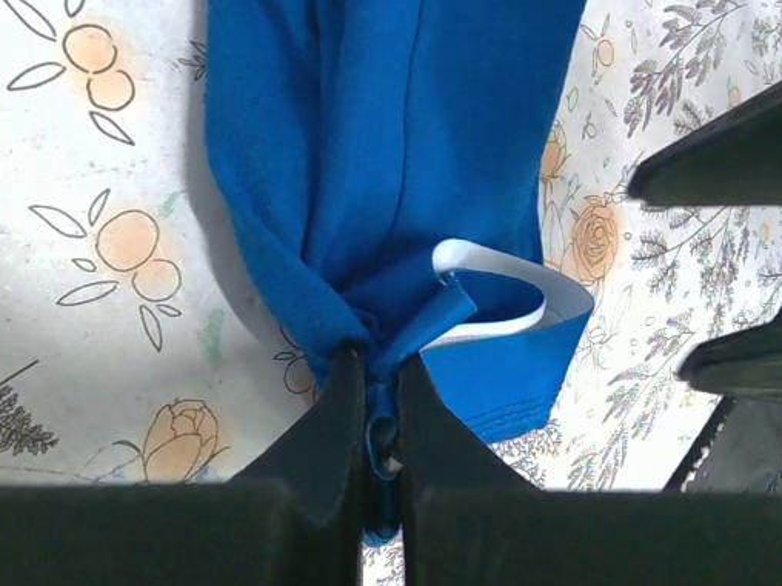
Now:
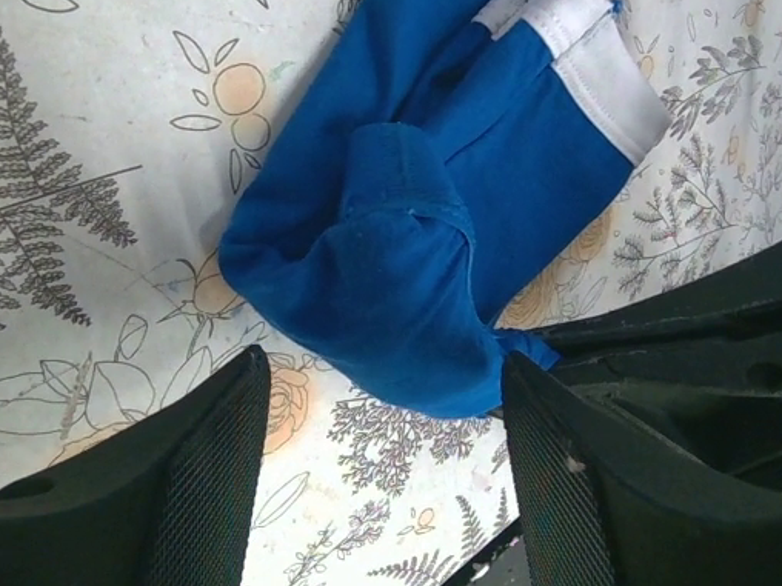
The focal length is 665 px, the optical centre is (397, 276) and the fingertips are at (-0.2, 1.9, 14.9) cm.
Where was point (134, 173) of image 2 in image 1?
[31, 370]
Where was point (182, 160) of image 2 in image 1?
[84, 338]
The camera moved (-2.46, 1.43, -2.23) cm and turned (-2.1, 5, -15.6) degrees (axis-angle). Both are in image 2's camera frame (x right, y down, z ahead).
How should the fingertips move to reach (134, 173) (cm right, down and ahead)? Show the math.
Same point in image 1: (31, 370)
Lens distortion: small
Without the rotation = (31, 370) rotated by (2.1, -5, 15.6) degrees = (-57, 235)
Shift in x = -57 - 134 = -191 px
Pixels from centre = -57 - 397 = -454 px
Depth = (focal length * move right - pixels from centre * move ahead) / shift = (665 * (-2.46) - (-454) * (-2.23)) / (-191) = (-1635.9 - 1012.42) / (-191) = -2648.32 / (-191) = 13.9 cm
Right of the camera = (x - centre x) * depth / focal length = (134 - 397) * 13.9 / 665 = -5.5 cm
Down from the camera = (y - centre y) * depth / focal length = (173 - 276) * 13.9 / 665 = -2.2 cm
Offset = (right, down, depth) - fingertips = (-5.5, -2.2, 13.9) - (-0.2, 1.9, 14.9) = (-5.3, -4.1, -1.0) cm
Between the fingers? no
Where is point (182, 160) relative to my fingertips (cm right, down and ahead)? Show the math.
Same point in image 1: (84, 338)
Lens distortion: small
Without the rotation = (84, 338) rotated by (2.1, -5, 15.6) degrees = (9, 218)
Shift in x = 9 - 182 = -173 px
Pixels from centre = 9 - 397 = -388 px
Depth = (focal length * move right - pixels from centre * move ahead) / shift = (665 * (-2.46) - (-388) * (-2.23)) / (-173) = (-1635.9 - 865.24) / (-173) = -2501.14 / (-173) = 14.5 cm
Right of the camera = (x - centre x) * depth / focal length = (182 - 397) * 14.5 / 665 = -4.7 cm
Down from the camera = (y - centre y) * depth / focal length = (160 - 276) * 14.5 / 665 = -2.5 cm
Offset = (right, down, depth) - fingertips = (-4.7, -2.5, 14.5) - (-0.2, 1.9, 14.9) = (-4.5, -4.4, -0.4) cm
Between the fingers? no
